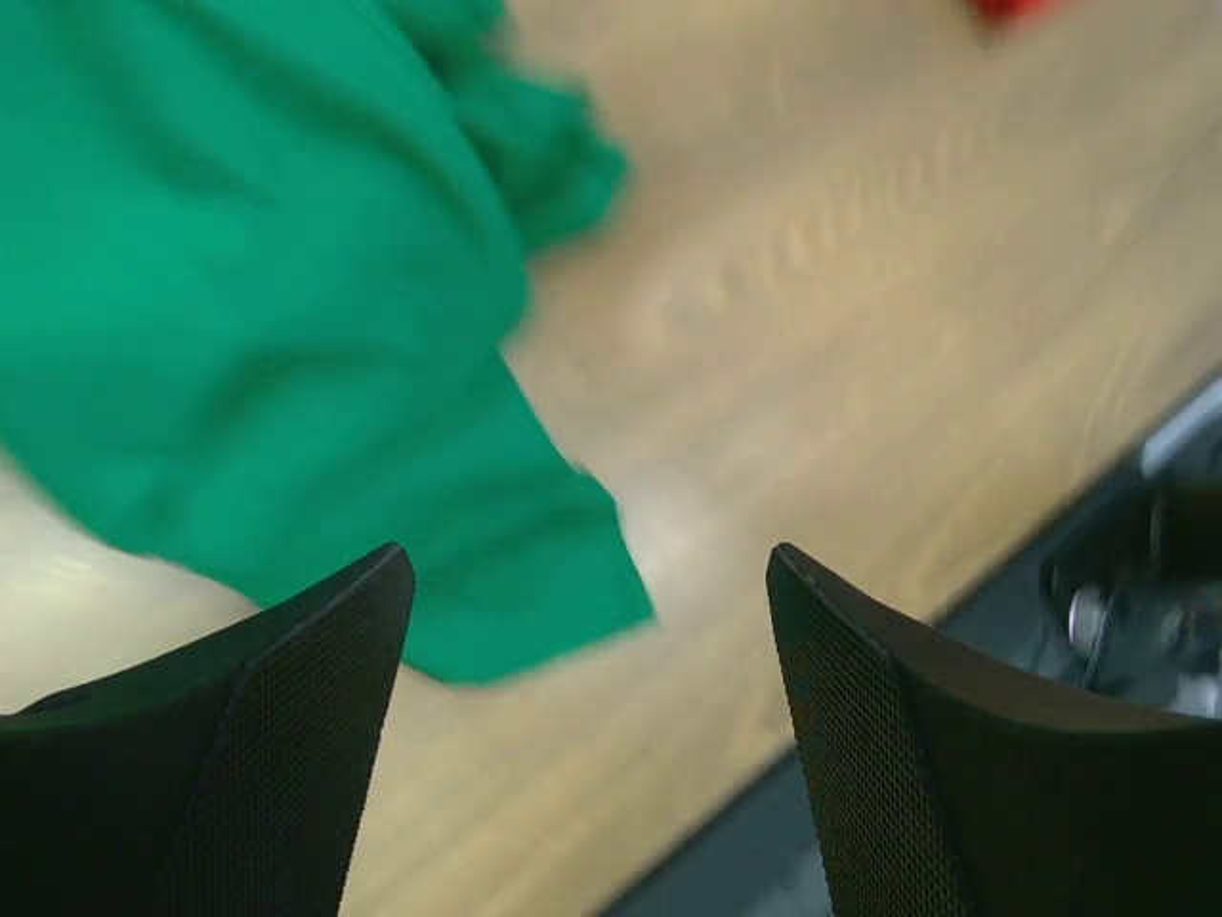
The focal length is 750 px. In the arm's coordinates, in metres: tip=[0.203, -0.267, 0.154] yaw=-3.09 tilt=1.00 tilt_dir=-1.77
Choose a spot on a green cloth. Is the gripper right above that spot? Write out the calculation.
Green cloth: at (316, 425)
Where the gripper would land: (467, 547)
Error right in the picture ≈ -0.053 m
Error up in the picture ≈ 0.040 m
Picture right, in the arm's axes = (cos(yaw), sin(yaw)) = (cos(-3.09), sin(-3.09)) = (-0.999, -0.052)
Picture up, in the arm's axes = (-sin(yaw), cos(yaw)) = (0.052, -0.999)
Move = error right · picture right + error up · picture up = -0.053 · (-0.999, -0.052) + 0.040 · (0.052, -0.999) = (0.055, -0.037) m
Target = tip + move = (0.203, -0.267) + (0.055, -0.037) = (0.258, -0.304) m
Length of the move = √(0.055² + (-0.037)²) = 0.066 m
Lined up (within 0.02 m)? 0.066 ≥ 0.02, so no
